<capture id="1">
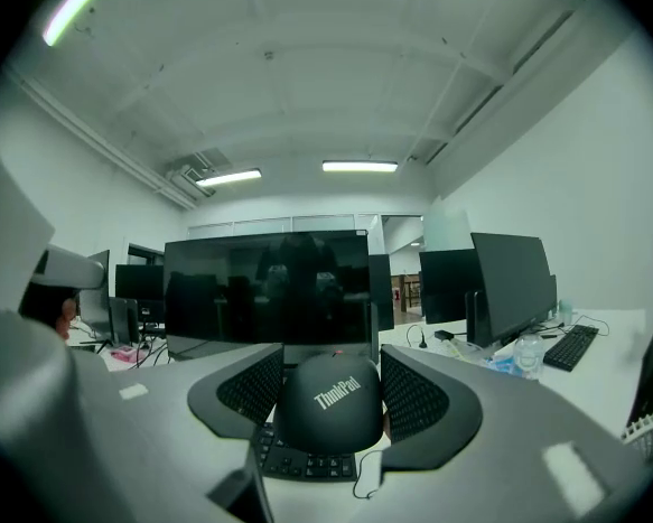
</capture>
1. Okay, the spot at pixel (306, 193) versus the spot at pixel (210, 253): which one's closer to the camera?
the spot at pixel (210, 253)
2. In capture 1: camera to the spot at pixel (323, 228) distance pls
301.6 cm
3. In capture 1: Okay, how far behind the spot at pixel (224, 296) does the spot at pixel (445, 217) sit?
191.4 cm
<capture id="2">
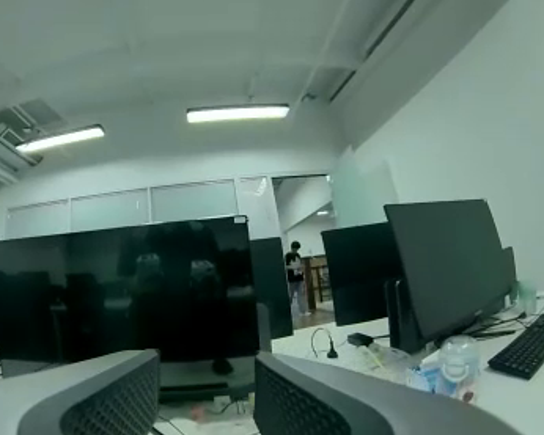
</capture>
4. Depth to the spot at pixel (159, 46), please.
216.1 cm
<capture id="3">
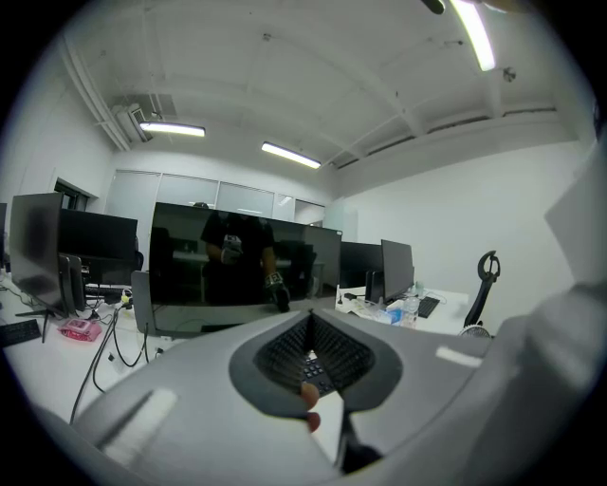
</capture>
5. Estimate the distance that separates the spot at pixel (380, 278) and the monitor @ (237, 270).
95.7 cm
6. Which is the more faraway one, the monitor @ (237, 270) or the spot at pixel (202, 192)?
the spot at pixel (202, 192)
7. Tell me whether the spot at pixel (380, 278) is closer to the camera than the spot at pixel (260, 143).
yes
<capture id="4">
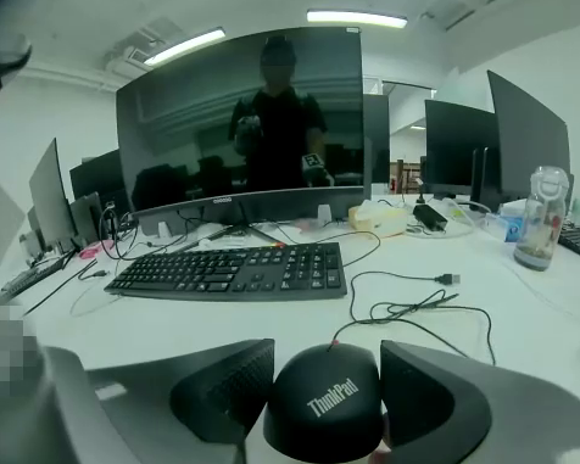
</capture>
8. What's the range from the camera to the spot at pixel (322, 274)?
23.0 cm
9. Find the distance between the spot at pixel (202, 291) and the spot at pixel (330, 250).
19.7 cm
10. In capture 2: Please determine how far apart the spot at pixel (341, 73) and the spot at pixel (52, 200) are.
453.8 cm
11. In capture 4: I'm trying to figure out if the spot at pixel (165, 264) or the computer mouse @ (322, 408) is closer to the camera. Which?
the computer mouse @ (322, 408)
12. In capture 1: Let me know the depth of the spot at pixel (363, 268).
39.9 cm
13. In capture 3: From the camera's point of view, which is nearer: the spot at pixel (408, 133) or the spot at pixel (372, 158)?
the spot at pixel (408, 133)
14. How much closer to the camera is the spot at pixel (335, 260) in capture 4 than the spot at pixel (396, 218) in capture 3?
204.1 cm
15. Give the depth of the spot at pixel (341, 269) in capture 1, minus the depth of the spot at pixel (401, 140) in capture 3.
-184.3 cm
